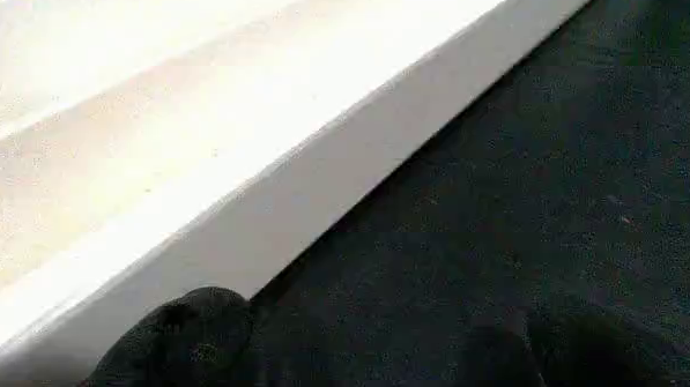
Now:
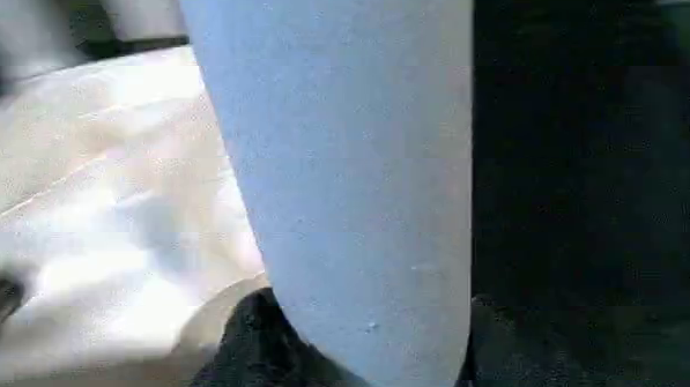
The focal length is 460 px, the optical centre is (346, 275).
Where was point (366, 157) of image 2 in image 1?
moved
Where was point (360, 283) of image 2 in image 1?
out of view
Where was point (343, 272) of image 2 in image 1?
out of view
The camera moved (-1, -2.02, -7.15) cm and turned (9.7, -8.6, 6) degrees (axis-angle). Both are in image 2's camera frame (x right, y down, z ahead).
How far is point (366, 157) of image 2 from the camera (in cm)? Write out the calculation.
Same point in image 1: it moved, so can't triangulate
Depth ≈ 6.9 cm
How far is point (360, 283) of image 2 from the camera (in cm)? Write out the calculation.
Same point in image 1: out of view, so can't triangulate
Depth ≈ 8.1 cm
